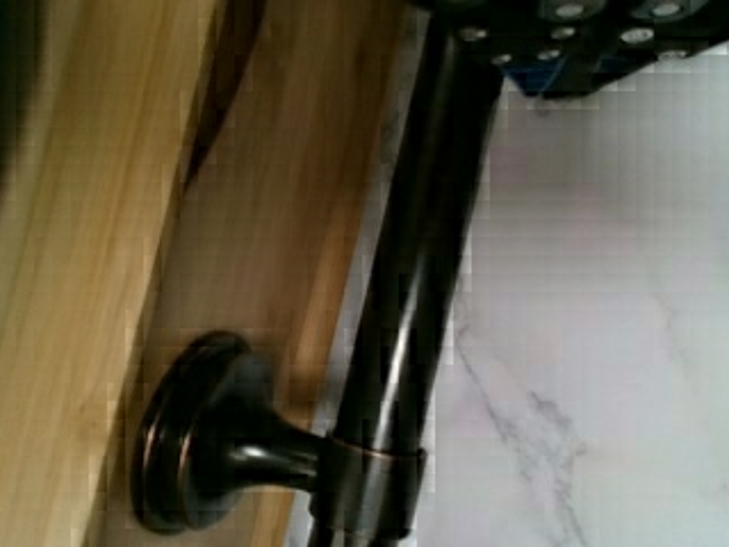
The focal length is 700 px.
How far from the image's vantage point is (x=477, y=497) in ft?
0.738

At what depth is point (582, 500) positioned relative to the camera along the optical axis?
0.707 feet

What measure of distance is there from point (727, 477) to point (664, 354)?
4.0 cm

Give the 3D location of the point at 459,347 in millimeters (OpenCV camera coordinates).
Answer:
(31, 24, 231)

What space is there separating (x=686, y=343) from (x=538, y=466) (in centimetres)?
5.9

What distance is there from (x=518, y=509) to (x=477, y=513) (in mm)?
13

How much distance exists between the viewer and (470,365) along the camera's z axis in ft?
0.752

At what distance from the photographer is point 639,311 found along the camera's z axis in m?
0.214

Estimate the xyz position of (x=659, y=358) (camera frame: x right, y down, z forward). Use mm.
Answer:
(90, 26, 212)

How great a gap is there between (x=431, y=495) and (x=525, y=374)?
0.050 metres

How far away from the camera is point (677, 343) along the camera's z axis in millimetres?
210

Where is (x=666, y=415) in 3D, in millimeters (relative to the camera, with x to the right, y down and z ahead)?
(92, 43, 210)

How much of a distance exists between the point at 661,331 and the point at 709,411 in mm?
27

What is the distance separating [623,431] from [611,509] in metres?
0.024

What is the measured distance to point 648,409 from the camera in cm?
21.2

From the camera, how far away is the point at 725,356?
206mm

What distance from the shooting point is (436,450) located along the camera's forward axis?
230 millimetres

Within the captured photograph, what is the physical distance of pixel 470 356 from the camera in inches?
9.03
